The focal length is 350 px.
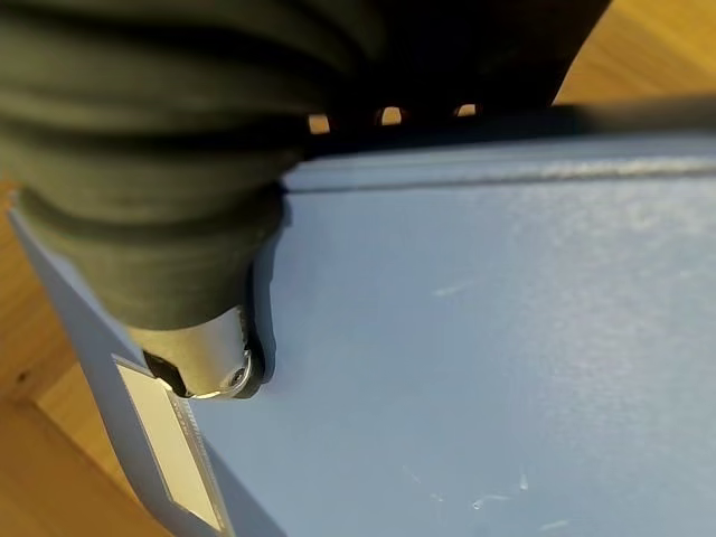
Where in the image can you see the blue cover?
(502,336)

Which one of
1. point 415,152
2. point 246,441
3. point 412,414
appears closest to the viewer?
point 415,152

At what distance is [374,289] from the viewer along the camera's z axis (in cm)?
7.7

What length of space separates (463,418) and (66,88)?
0.10m

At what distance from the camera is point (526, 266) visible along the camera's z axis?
6.3 centimetres

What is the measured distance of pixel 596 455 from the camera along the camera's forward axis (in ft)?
0.23

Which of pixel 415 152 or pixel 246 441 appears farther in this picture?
pixel 246 441

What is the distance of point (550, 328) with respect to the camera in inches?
2.56

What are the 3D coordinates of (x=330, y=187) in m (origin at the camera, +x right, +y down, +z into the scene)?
(-0.002, -0.020, 0.072)

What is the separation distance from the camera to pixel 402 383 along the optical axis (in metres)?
0.08

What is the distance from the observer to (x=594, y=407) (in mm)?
67

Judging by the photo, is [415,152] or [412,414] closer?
[415,152]

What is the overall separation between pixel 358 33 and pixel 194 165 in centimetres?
3.9

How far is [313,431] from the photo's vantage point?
4.08 inches

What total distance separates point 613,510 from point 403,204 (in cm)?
8.0

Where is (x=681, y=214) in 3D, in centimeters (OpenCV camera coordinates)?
(4.9, -1.0, 5.0)

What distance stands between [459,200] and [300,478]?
0.343 feet

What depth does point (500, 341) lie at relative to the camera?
70 millimetres
